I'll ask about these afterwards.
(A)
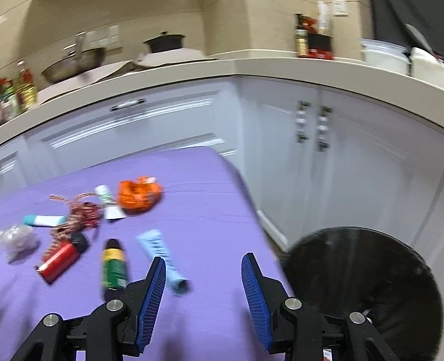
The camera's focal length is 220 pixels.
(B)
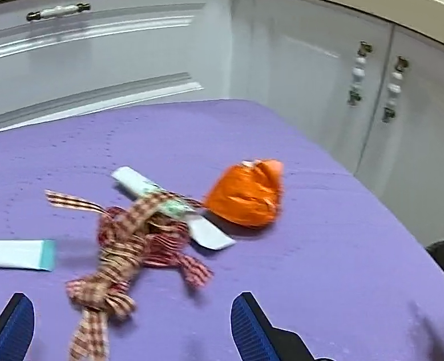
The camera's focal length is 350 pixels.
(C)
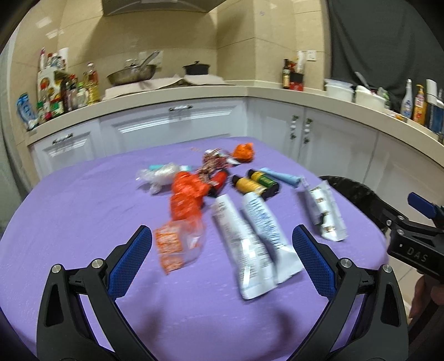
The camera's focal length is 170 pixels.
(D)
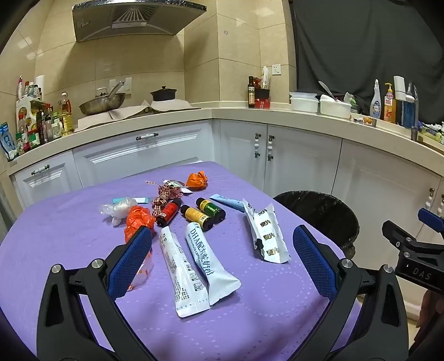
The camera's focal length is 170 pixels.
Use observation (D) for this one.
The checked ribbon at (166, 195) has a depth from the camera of 355 millimetres.
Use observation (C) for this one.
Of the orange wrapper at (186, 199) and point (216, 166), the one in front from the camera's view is the orange wrapper at (186, 199).
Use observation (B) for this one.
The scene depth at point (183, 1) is 702 millimetres.
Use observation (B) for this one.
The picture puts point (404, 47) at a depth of 510 millimetres.
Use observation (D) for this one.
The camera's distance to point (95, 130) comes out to 596 millimetres.
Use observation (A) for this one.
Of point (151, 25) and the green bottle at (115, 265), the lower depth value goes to the green bottle at (115, 265).
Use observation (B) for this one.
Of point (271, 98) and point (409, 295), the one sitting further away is point (271, 98).
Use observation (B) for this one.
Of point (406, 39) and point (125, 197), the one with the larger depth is point (406, 39).
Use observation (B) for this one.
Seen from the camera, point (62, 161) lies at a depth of 269 millimetres.
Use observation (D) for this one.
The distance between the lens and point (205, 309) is 150 millimetres.
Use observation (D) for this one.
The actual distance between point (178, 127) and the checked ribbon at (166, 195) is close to 637 millimetres.
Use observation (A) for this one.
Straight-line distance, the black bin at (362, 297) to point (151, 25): 1488 millimetres.
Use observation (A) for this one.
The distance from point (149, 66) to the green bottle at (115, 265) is 725 millimetres.
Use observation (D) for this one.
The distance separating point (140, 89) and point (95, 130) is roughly 746 millimetres.
